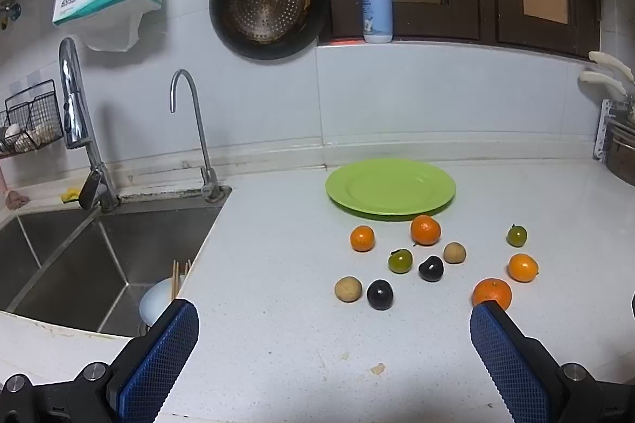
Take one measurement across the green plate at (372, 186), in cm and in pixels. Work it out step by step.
True span ≈ 21.6 cm
Edges: (326, 187), (455, 187)
Apparent span = 455 − 326 = 129 px
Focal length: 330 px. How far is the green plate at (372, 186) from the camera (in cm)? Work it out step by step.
Depth = focal length × true span ÷ apparent span = 330 × 21.6 ÷ 129 = 55.3 cm
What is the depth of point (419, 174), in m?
0.597
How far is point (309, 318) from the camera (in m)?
0.325
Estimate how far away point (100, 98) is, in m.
0.596
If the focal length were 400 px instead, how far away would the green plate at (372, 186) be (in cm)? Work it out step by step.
Depth = focal length × true span ÷ apparent span = 400 × 21.6 ÷ 129 = 67.0 cm
